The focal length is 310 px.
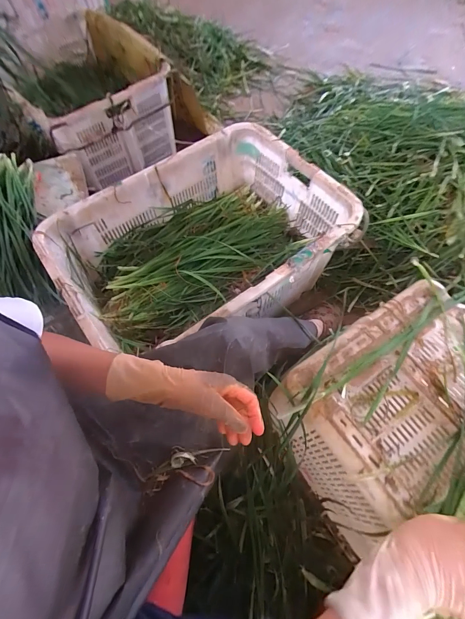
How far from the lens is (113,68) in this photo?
117.6 cm

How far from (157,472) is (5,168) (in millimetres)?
885

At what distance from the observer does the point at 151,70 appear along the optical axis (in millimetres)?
1009

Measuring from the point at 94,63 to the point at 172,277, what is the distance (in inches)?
44.03

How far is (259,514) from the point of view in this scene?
2.249 feet

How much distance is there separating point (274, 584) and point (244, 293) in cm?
62.2

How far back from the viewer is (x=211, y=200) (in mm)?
964

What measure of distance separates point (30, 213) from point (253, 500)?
90.6cm

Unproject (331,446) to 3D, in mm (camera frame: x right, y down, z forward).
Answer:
(166, 232, 514)

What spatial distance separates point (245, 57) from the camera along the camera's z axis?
1633 millimetres

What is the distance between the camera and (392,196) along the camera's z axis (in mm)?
976

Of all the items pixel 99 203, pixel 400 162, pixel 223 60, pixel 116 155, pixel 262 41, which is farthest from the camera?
pixel 262 41

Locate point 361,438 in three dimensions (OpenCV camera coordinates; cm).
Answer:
(21.0, 21.0, 49.6)

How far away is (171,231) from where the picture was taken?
3.036 feet

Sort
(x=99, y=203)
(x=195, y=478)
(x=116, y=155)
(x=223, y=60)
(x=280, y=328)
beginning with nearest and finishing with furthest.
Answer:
1. (x=195, y=478)
2. (x=280, y=328)
3. (x=99, y=203)
4. (x=116, y=155)
5. (x=223, y=60)

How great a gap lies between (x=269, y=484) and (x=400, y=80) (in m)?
2.11

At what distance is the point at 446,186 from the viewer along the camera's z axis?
0.88 meters

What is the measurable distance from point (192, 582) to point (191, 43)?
2.01m

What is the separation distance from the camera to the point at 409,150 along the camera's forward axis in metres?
0.97

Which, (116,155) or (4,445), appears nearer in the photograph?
(4,445)

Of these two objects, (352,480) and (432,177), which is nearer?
(352,480)

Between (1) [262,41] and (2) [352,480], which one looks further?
(1) [262,41]

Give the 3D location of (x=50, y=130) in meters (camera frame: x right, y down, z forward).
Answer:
(-0.549, -0.541, 0.924)
